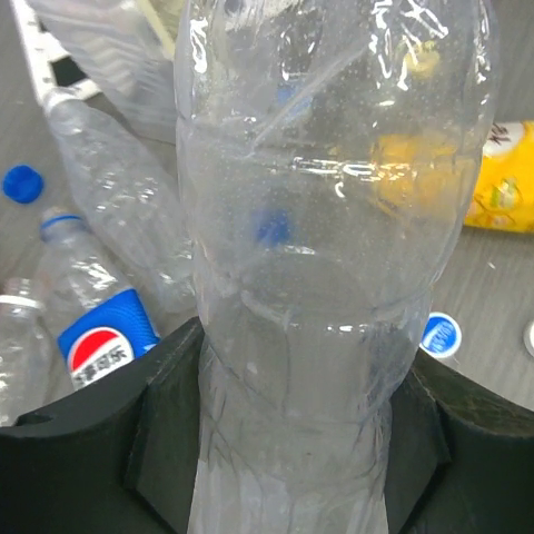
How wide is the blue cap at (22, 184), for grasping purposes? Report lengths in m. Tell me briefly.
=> Maybe 0.032 meters.
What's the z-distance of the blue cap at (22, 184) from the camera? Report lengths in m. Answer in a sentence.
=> The depth is 0.396 meters.
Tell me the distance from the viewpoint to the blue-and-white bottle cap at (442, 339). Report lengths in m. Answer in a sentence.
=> It's 0.308 meters away.
